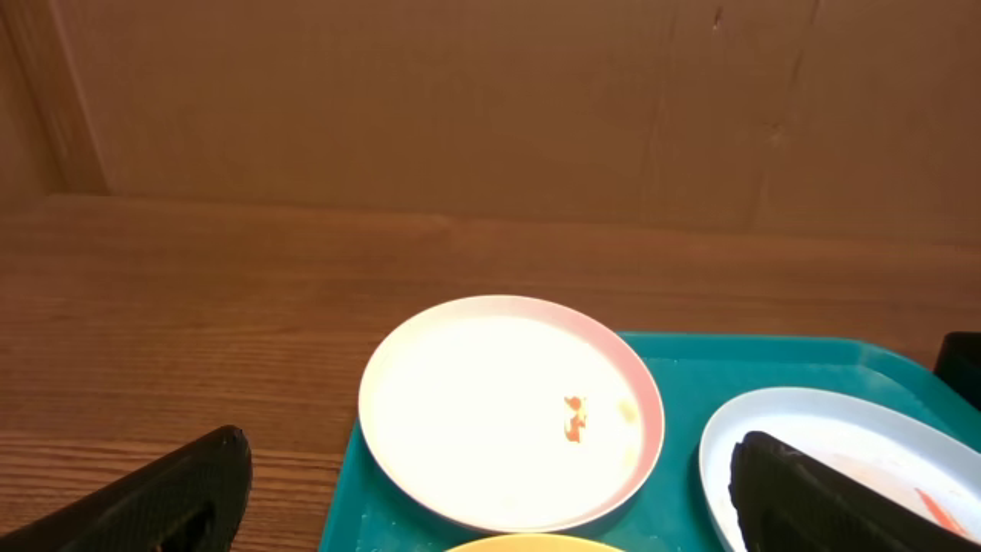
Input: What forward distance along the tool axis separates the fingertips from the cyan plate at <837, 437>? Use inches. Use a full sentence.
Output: Only counting the approach direction, the cyan plate at <837, 437> is forward of the fingertip plane by 6.8 in.
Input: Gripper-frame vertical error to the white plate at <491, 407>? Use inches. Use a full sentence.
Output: The gripper's vertical error to the white plate at <491, 407>, expressed in its own frame, is 5.8 in down.
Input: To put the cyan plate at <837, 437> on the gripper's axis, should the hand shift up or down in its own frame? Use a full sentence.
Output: In the tool frame, pointing straight at the cyan plate at <837, 437> requires the gripper to move down.
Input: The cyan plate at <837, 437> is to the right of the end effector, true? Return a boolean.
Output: True
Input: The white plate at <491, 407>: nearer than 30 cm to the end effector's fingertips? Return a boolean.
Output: True
